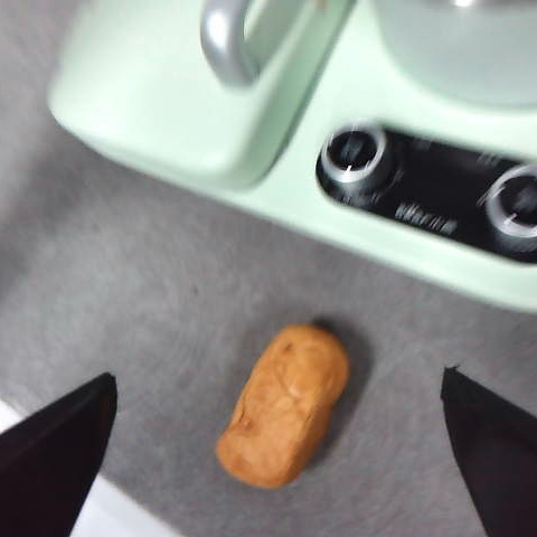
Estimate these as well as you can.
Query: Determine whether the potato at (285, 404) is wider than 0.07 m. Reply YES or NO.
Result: NO
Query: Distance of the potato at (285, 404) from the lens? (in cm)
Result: 26.4 cm
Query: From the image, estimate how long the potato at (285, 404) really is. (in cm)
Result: 9.1 cm
